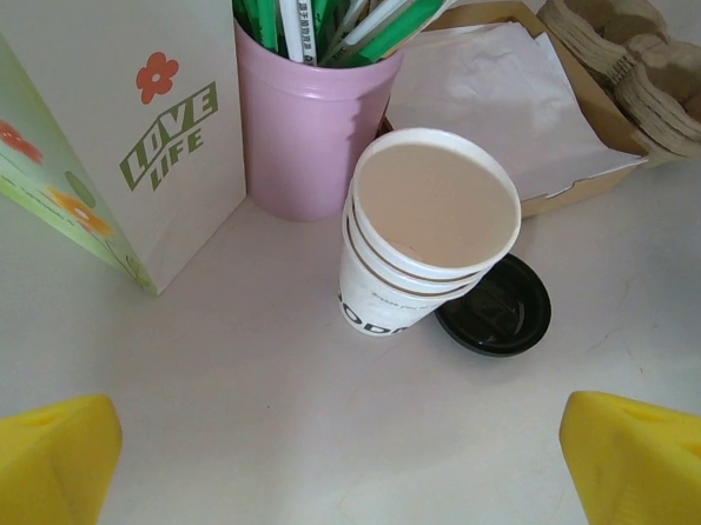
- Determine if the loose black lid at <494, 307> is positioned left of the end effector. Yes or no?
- No
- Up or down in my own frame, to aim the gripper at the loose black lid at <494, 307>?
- Move the gripper down.
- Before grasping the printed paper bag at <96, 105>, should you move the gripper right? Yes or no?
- No
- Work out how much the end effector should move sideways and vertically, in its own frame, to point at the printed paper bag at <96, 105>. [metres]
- It's 0.100 metres left and 0.042 metres up.
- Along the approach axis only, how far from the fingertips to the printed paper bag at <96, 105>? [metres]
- It's 0.126 metres.
